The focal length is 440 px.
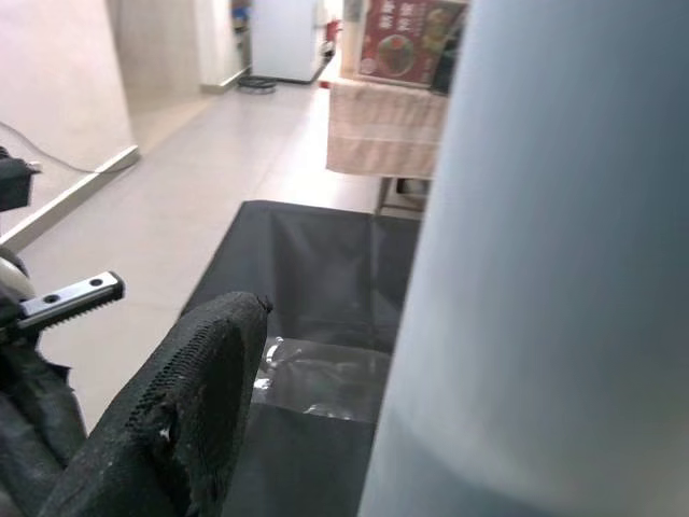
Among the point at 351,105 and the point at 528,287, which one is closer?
the point at 528,287

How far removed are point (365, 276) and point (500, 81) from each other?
0.448 meters

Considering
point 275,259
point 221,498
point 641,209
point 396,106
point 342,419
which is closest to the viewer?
point 641,209

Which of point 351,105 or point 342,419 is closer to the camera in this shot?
point 342,419

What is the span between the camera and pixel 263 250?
0.491 m

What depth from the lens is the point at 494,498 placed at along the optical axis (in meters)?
0.057

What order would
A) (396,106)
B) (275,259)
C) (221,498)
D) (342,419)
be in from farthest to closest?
(396,106)
(275,259)
(342,419)
(221,498)

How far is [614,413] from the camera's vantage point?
4.6cm

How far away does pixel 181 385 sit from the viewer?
6.5 centimetres

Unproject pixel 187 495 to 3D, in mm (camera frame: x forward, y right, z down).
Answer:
(63, -23, 35)

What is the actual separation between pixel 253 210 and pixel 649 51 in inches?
21.19

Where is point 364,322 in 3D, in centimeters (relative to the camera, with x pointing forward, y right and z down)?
(42.4, 2.0, 6.6)

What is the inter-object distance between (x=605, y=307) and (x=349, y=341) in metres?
0.367

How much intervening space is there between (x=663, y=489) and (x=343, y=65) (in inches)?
38.88

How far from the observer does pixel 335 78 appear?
95.8 centimetres

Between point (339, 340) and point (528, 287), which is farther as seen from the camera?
point (339, 340)

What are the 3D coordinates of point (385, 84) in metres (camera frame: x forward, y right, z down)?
(0.949, 0.092, -0.372)

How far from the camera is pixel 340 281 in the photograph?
0.471 metres

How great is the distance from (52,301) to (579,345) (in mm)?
216

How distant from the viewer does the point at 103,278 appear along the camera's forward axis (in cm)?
21.8

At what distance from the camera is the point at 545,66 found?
3.6cm

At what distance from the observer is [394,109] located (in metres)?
0.969
